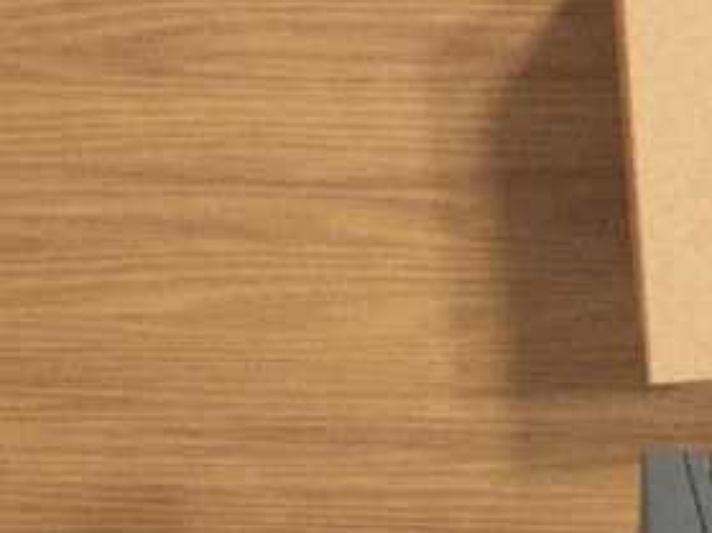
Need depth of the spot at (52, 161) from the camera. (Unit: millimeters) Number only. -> 359
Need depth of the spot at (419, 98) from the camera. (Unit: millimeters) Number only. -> 338
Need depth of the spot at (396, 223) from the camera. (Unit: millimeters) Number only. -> 348
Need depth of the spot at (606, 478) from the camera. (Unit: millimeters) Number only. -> 357
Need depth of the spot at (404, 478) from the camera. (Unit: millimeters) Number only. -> 366
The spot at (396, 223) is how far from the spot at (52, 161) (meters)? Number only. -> 0.092
